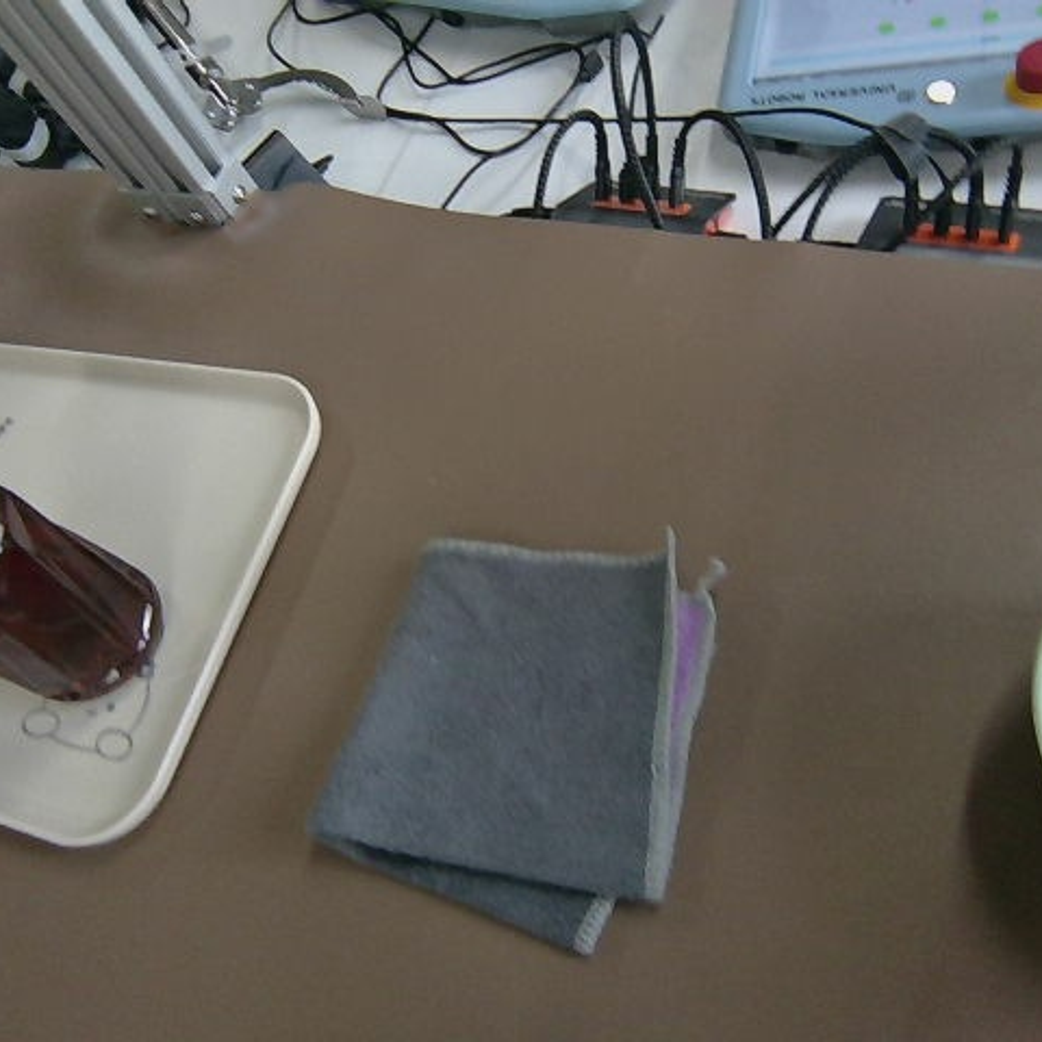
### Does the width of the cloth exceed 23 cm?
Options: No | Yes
No

